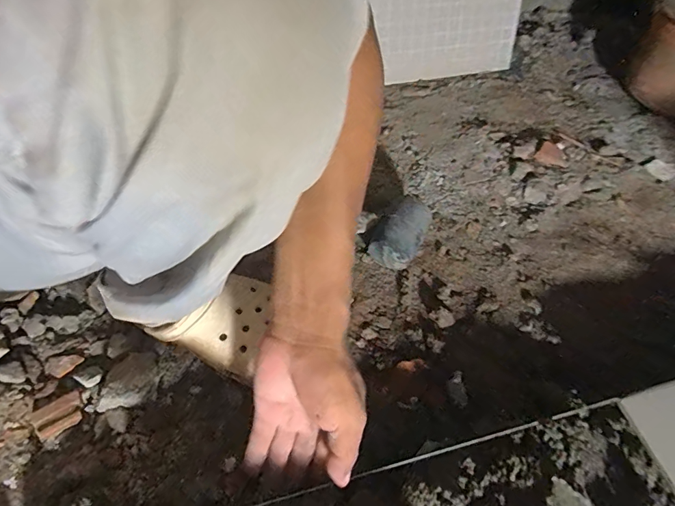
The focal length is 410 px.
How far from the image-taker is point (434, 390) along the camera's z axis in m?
0.439

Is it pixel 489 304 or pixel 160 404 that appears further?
pixel 489 304

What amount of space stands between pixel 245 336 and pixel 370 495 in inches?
7.51

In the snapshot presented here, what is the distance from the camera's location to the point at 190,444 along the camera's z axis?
1.389ft

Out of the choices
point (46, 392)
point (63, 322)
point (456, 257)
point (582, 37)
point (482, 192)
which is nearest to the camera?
point (46, 392)

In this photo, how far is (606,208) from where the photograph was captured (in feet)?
2.074

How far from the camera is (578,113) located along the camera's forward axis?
76.2cm

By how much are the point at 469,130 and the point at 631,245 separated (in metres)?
0.310

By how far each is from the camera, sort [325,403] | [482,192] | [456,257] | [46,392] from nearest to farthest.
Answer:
[325,403]
[46,392]
[456,257]
[482,192]

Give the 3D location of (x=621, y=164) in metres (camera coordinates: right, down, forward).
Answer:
(0.475, -0.148, 0.681)

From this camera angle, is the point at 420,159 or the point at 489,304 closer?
the point at 489,304

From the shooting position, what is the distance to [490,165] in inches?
26.42

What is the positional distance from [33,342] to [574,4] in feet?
3.876

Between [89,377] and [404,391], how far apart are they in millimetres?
337

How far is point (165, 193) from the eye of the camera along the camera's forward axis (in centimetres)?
17.3

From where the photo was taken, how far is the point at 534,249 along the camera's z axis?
58.2 centimetres

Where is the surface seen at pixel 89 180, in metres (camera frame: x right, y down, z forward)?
(-0.090, -0.026, 0.151)

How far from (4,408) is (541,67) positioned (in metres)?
0.997

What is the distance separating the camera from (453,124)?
2.412 ft

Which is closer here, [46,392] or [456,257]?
[46,392]

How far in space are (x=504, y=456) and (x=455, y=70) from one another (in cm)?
71.7

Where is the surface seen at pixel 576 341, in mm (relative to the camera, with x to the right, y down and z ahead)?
(284, 105, 484)

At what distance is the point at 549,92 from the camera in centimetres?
79.2
